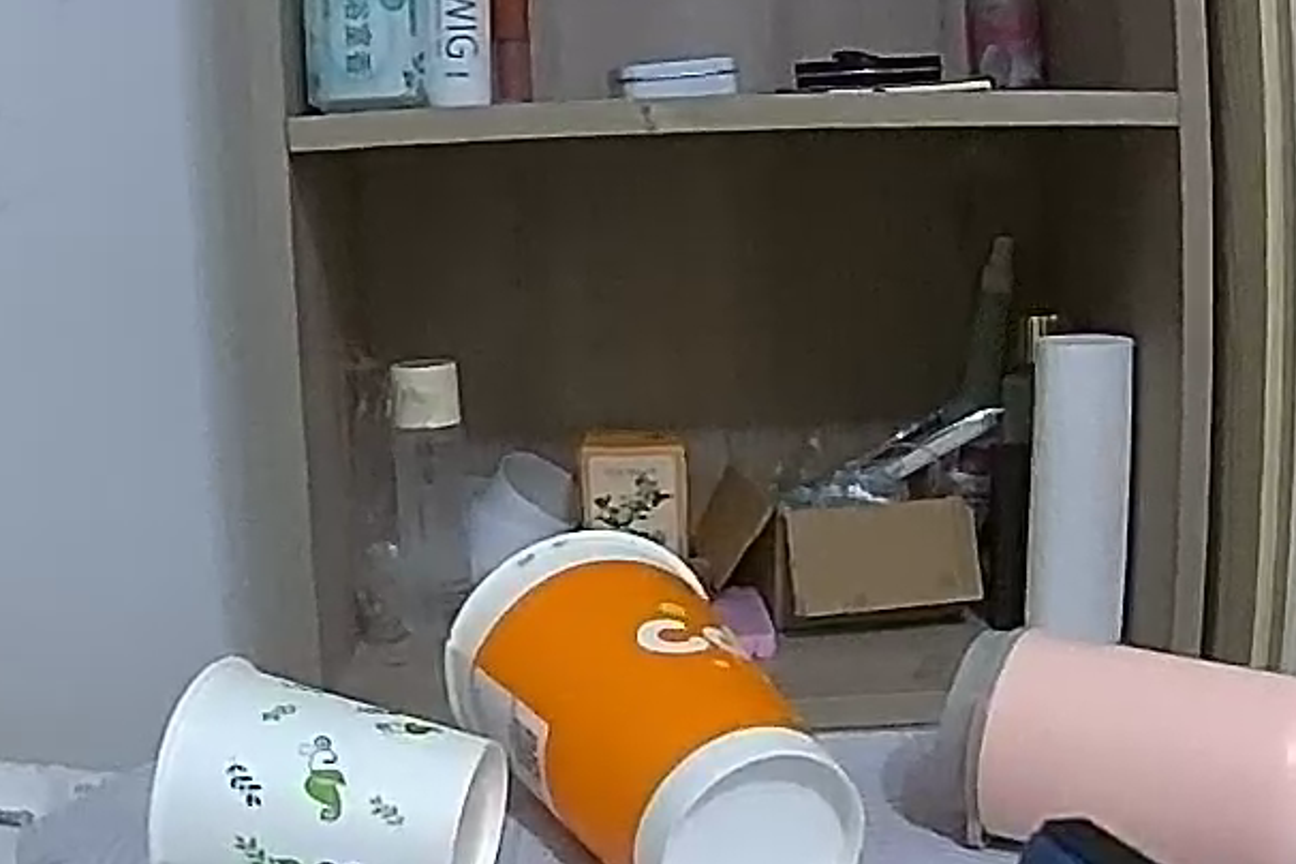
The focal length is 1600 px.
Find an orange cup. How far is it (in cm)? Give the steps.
Position in the image: (591, 659)
Edges: (569, 829), (745, 657)
Size in pixels = √((745 - 569)² + (829 - 657)²) = 246 px
Actual size ≈ 6.6 cm
Distance = focal length · actual size / size in pixels = 1600 · 6.6 / 246 = 42.9 cm
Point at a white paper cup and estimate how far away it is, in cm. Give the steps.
Position in the image: (294, 796)
Edges: (158, 770), (505, 820)
Size in pixels = √((505 - 158)² + (820 - 770)²) = 351 px
Actual size ≈ 9.7 cm
Distance = focal length · actual size / size in pixels = 1600 · 9.7 / 351 = 44.2 cm
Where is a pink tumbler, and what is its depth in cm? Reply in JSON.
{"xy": [1220, 777], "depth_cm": 39.7}
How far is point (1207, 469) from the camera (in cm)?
79.7
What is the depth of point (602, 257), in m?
1.06
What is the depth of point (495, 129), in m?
0.79
